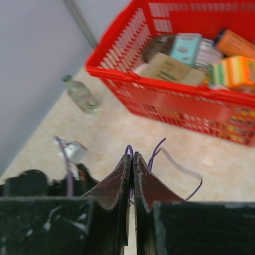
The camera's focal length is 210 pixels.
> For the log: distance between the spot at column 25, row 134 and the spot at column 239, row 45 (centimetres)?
80.8 centimetres
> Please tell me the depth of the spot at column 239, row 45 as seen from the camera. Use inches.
20.8 inches
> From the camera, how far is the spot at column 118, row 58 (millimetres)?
592 millimetres
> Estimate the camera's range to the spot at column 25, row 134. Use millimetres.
849 millimetres
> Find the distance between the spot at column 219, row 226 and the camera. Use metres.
0.031 metres
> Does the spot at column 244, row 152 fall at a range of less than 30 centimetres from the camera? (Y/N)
N
